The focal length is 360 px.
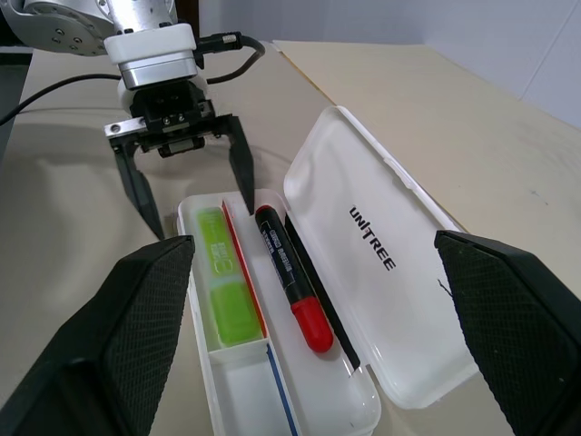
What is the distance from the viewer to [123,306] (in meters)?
0.062

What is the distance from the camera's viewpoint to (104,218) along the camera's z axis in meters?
0.281

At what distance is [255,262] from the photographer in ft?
0.897

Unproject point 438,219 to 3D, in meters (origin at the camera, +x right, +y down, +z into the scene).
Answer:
(0.075, 0.000, 0.174)

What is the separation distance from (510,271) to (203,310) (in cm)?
18.9

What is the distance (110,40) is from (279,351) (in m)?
0.205

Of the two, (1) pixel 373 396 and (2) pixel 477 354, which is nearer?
(2) pixel 477 354

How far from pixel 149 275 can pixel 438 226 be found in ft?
0.498

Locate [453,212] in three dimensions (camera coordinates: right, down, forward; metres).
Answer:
(0.168, -0.007, 0.358)

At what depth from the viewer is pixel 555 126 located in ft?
1.848

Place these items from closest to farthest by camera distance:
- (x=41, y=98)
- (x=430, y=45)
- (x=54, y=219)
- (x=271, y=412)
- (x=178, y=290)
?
1. (x=178, y=290)
2. (x=271, y=412)
3. (x=54, y=219)
4. (x=41, y=98)
5. (x=430, y=45)

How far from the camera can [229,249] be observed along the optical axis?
0.256m

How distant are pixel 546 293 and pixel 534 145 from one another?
0.550 meters

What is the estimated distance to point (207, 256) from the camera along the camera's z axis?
0.249 metres

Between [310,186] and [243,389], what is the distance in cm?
14.9

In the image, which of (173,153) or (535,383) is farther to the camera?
(173,153)

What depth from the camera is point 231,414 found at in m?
0.191

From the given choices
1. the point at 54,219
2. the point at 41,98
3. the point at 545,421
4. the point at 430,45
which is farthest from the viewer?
the point at 430,45

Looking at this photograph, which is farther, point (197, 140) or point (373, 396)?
point (197, 140)

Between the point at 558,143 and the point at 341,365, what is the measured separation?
51.4cm

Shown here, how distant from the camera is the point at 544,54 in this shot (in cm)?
62.6

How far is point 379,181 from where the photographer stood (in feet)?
0.709

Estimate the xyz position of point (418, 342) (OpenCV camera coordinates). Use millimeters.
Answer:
(71, 67, 191)
